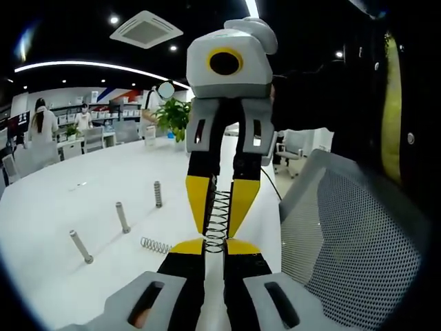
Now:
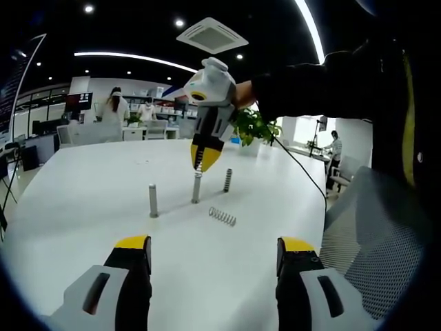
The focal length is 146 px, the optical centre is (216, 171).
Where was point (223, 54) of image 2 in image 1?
[156, 48]
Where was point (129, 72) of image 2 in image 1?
[64, 81]
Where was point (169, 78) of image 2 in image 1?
[103, 80]
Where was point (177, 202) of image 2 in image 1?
[108, 236]
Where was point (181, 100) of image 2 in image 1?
[116, 102]
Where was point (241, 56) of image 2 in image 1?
[175, 48]
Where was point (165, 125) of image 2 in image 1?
[101, 132]
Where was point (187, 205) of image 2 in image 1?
[119, 238]
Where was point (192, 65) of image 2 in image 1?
[126, 64]
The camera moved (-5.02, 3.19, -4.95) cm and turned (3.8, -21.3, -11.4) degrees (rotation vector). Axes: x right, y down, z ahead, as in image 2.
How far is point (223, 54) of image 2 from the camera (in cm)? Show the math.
In image 1: (156, 48)
Lens distortion: too large to triangulate
Depth ≈ 289.5 cm
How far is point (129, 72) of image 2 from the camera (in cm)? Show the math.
In image 1: (64, 81)
Lens distortion: too large to triangulate
Depth ≈ 357.7 cm
